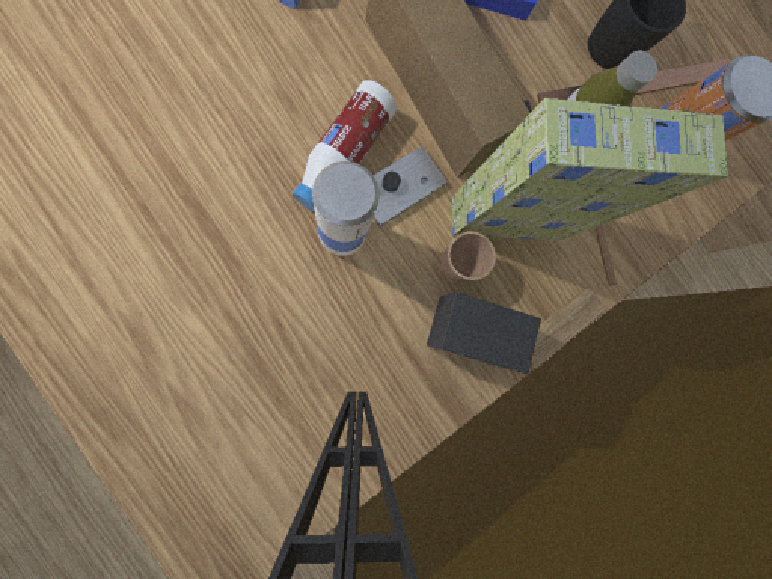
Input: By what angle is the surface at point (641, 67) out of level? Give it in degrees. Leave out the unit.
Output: 0
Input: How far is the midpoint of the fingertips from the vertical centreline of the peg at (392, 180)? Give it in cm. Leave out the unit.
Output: 19.2
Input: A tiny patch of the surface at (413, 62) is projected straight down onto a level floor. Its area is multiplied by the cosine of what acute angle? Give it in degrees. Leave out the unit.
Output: 90
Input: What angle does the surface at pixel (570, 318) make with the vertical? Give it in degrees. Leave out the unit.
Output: 90
